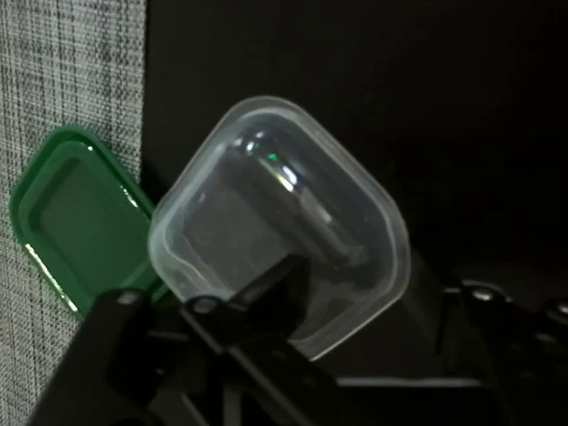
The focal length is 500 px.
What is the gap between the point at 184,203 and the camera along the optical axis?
177mm

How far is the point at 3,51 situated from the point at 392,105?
7.37 inches

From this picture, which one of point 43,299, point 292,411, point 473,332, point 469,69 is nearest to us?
point 292,411

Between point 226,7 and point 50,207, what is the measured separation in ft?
0.451

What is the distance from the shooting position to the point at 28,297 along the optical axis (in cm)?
28.4

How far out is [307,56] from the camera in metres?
0.171

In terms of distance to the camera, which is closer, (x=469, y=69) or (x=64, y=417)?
(x=64, y=417)

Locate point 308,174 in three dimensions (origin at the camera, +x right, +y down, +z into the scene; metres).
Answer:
(0.008, -0.012, 0.160)

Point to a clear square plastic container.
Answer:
(227, 206)

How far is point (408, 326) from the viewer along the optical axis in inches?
7.31

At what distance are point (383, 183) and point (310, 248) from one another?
0.117ft

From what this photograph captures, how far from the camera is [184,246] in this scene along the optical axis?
0.585 feet

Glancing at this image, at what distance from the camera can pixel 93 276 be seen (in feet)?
0.816

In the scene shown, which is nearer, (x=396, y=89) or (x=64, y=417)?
(x=64, y=417)

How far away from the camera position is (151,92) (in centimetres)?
20.5

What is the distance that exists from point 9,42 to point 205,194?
137 mm

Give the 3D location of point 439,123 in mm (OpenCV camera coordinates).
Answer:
(48, -28, 160)

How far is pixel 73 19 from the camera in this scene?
209mm
